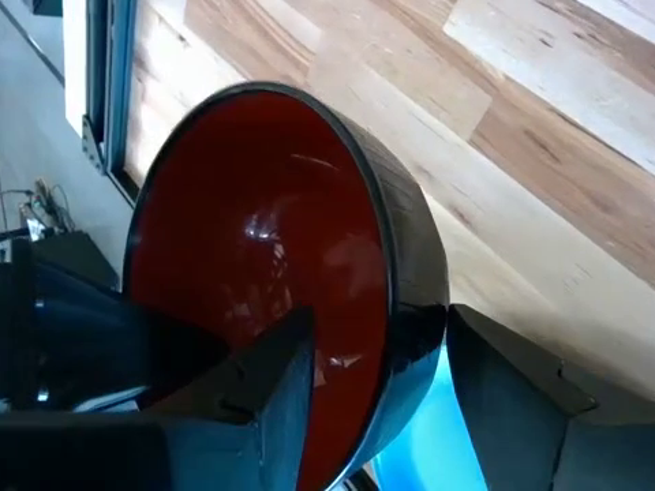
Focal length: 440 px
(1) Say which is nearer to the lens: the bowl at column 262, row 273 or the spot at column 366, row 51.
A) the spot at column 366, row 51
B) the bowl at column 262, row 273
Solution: B
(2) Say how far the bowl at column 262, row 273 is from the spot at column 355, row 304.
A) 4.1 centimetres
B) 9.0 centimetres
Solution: A
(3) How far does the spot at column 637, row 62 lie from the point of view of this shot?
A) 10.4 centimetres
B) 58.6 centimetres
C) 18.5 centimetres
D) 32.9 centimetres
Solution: C
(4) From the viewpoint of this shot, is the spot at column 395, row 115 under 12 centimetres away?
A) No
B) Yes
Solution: A
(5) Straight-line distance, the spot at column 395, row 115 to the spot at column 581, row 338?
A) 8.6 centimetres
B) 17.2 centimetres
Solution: B
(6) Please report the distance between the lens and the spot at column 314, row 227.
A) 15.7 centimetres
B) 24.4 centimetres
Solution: A
